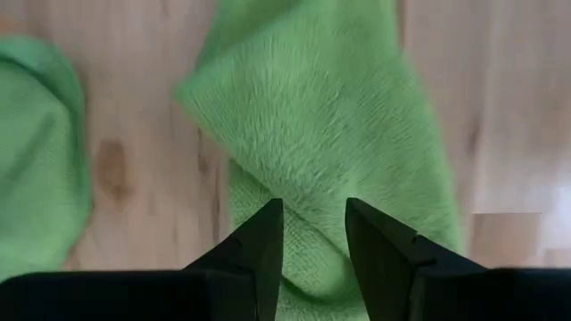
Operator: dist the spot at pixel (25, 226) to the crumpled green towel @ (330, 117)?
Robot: 16.4 centimetres or so.
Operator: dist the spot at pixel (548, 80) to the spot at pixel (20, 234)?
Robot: 28.7 centimetres or so.
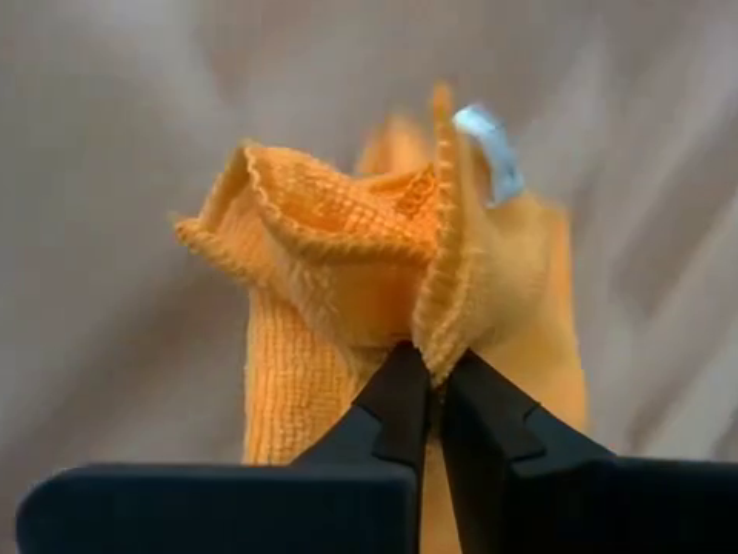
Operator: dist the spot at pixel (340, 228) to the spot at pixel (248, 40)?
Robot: 17.6 centimetres or so.
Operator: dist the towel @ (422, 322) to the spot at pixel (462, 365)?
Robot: 1.2 centimetres or so.
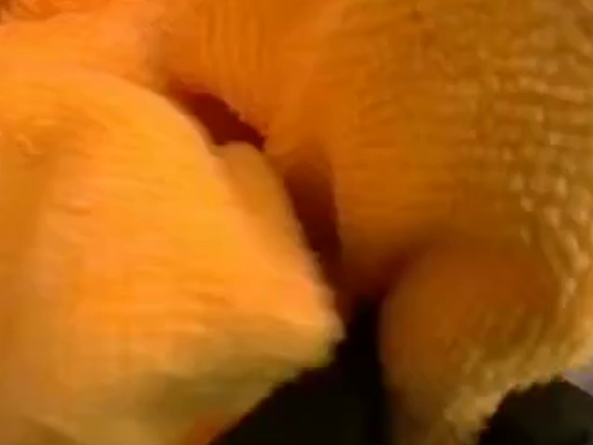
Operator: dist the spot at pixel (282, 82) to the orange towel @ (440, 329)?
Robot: 4.2 centimetres or so.
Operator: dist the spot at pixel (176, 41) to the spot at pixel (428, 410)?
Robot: 6.7 centimetres or so.
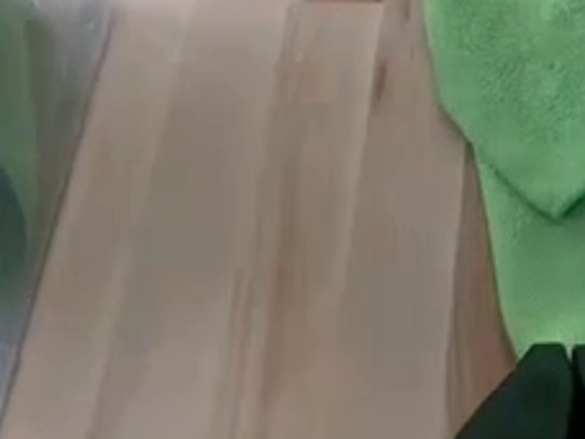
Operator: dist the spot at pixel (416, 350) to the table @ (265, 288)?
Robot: 6.7 centimetres or so.
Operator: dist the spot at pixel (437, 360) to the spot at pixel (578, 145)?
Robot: 9.9 centimetres or so.
